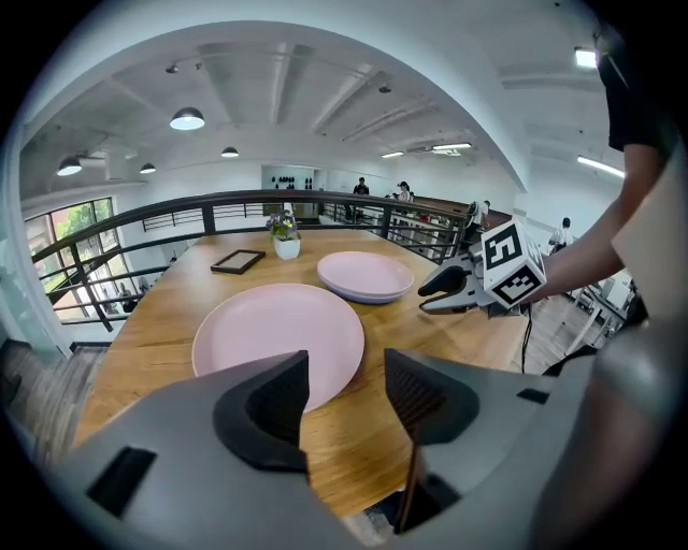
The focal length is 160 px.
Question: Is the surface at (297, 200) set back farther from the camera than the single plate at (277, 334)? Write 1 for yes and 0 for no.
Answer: 1

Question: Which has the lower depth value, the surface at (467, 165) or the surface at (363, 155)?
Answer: the surface at (467, 165)

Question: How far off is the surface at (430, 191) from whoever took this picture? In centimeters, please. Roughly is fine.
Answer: 475 centimetres.

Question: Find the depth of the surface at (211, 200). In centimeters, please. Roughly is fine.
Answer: Around 70 centimetres.

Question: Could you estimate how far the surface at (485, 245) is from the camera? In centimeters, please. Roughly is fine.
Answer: Close to 18 centimetres.

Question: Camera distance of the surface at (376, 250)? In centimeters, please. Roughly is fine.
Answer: Looks like 70 centimetres.

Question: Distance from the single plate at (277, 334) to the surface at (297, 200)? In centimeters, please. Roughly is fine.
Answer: Somewhere around 89 centimetres.

